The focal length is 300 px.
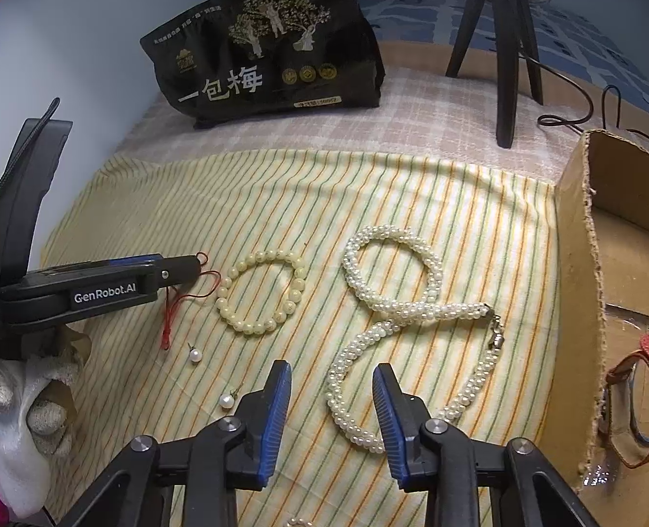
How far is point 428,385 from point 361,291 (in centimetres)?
6.2

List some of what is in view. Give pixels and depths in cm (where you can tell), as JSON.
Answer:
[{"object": "cardboard box", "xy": [580, 264], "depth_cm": 9.7}, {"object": "bead bracelet", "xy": [259, 293]}, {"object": "black bag", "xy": [272, 53], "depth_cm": 22.0}, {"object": "pearl rope", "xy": [402, 312]}, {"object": "tripod", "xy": [503, 62]}]

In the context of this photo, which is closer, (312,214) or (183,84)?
(312,214)

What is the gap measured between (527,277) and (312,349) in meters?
0.131

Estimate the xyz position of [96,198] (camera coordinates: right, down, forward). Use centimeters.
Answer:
(-31.4, -9.9, 31.5)

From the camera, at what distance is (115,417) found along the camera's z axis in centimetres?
16.5

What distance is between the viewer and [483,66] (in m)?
0.263

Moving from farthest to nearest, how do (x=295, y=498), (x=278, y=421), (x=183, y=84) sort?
1. (x=183, y=84)
2. (x=295, y=498)
3. (x=278, y=421)

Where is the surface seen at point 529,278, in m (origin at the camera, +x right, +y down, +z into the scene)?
(0.118, 0.006, 0.142)

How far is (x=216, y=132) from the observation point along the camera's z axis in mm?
297

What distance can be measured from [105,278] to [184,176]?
0.612 ft

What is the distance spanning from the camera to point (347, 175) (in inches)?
8.23

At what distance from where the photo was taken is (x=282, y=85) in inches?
9.75

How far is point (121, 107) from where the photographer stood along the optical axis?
0.370 meters

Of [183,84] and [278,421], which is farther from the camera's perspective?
[183,84]

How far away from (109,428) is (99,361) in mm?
60

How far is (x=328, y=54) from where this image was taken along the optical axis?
210 millimetres

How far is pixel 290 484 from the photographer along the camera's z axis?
0.123 meters
